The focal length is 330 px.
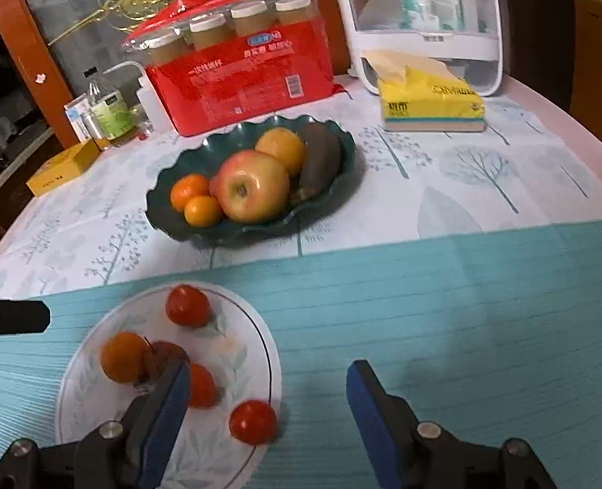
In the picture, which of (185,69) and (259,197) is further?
(185,69)

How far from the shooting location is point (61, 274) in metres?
0.333

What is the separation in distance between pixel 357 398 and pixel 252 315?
14.7 cm

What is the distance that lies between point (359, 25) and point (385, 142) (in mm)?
218

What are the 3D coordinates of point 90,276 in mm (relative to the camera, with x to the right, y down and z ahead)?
(-240, 31, 315)

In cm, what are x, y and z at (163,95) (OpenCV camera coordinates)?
(-22.0, -25.5, 46.4)

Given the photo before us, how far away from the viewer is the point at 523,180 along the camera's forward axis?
0.945ft

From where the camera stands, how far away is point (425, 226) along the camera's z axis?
267 mm

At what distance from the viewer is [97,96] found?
1.810 feet

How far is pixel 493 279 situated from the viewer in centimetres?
21.5

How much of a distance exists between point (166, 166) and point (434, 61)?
44.1cm

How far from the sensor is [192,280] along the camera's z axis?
0.275 metres

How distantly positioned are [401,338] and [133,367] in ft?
0.610

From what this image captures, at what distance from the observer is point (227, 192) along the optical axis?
0.902 feet

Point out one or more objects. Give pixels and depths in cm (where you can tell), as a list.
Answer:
- white clear-fronted box [421,7]
- white leaf-patterned plate [204,473]: 15.4 cm
- dark green bowl [162,203]: 34.5 cm
- yellow tissue pack [432,107]: 35.9 cm
- dark long fruit [321,160]: 30.1 cm

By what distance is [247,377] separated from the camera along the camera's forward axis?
0.657ft

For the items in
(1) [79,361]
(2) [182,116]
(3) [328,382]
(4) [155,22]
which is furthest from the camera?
(2) [182,116]

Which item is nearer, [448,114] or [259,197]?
[259,197]
